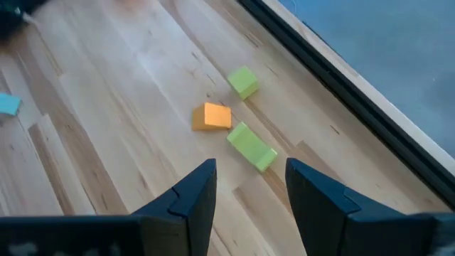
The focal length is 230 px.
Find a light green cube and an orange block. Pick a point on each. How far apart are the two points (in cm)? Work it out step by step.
Light green cube: pixel (259, 153), depth: about 28.5 cm
Orange block: pixel (212, 114), depth: about 30.7 cm
Difference in the image plane: about 7.9 cm
Depth difference = 30.7 - 28.5 = 2.2 cm
Total distance = sqrt(difference in the image plane^2 + depth difference^2) = sqrt(7.9^2 + 2.2^2) = 8.2 cm
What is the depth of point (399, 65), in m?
1.108
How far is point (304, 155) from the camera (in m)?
0.298
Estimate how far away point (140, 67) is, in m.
0.376
